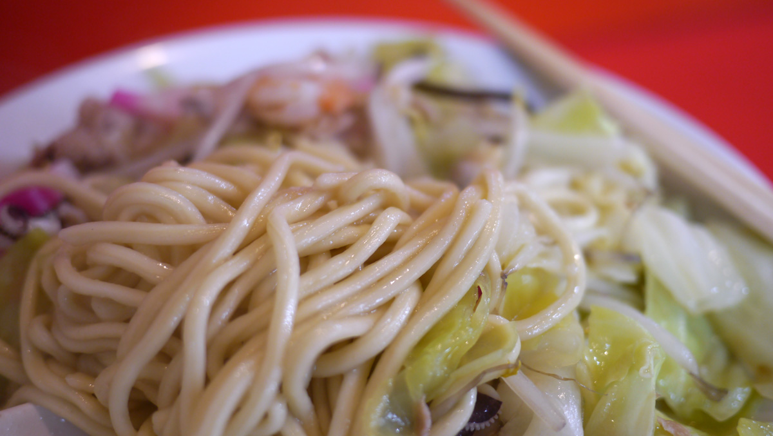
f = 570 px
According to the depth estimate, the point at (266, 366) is 9.4 centimetres from the camera.
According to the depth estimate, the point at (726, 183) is 16.8 centimetres from the camera.
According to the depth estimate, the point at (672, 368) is 12.5 centimetres from the camera.
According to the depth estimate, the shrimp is 18.5 centimetres from the camera.
